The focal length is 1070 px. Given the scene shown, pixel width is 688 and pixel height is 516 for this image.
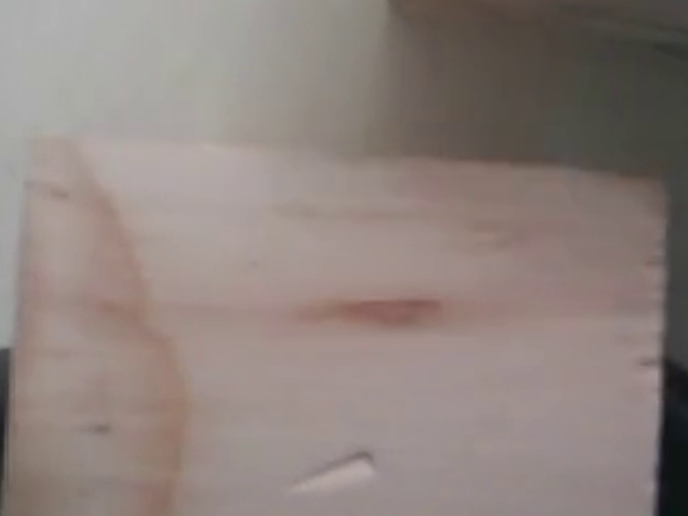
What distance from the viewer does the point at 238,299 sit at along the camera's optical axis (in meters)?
0.087

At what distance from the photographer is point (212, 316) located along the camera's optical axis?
8.7 centimetres

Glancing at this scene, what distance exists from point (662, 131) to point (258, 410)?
9.9 centimetres

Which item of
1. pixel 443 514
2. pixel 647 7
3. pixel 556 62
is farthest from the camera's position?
pixel 556 62

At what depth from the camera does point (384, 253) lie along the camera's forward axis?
0.087m

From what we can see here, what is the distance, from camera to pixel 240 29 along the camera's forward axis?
166 millimetres

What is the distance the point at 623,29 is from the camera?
13.9 centimetres

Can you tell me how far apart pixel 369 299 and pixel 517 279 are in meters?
0.012

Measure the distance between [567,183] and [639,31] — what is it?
2.32 inches

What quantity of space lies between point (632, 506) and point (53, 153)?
0.054 meters

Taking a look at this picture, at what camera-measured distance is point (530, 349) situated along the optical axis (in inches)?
3.41

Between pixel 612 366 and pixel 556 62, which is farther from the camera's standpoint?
pixel 556 62

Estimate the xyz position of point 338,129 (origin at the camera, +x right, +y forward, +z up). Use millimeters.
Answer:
(-1, 166, 20)

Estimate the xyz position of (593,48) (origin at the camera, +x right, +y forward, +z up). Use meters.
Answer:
(0.038, 0.162, 0.032)

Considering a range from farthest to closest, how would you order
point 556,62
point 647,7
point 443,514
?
1. point 556,62
2. point 647,7
3. point 443,514

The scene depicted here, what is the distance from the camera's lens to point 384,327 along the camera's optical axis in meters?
0.086

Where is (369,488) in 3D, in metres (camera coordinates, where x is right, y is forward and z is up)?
(0.002, 0.086, -0.018)

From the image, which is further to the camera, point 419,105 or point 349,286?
point 419,105

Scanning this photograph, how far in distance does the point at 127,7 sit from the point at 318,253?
95mm

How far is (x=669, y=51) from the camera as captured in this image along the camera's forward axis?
148 millimetres

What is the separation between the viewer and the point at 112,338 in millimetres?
87

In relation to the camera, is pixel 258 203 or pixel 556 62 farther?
pixel 556 62
